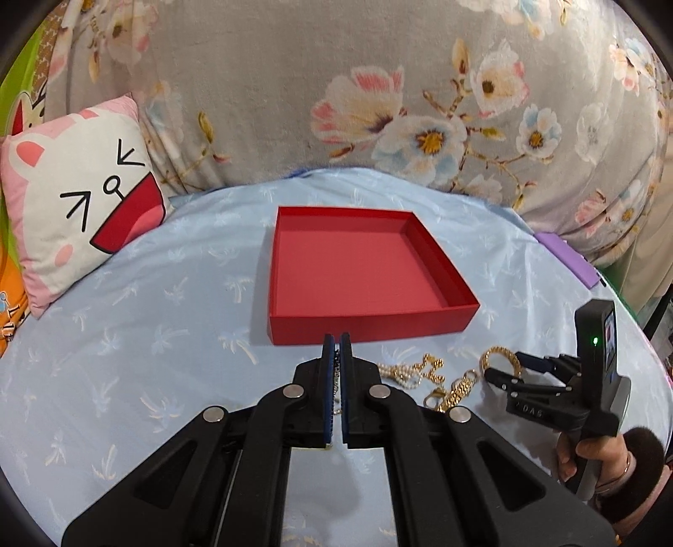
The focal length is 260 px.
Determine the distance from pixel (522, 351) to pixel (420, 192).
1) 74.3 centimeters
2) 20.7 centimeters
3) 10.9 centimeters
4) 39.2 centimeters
4

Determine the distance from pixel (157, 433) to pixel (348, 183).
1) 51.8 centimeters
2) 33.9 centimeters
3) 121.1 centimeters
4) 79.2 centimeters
1

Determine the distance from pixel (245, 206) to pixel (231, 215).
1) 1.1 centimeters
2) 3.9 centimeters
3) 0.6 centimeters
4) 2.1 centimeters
2

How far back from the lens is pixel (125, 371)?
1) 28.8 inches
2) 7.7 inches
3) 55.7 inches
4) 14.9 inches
2

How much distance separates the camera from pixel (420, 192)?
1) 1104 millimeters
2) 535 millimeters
2

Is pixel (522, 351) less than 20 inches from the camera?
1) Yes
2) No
1

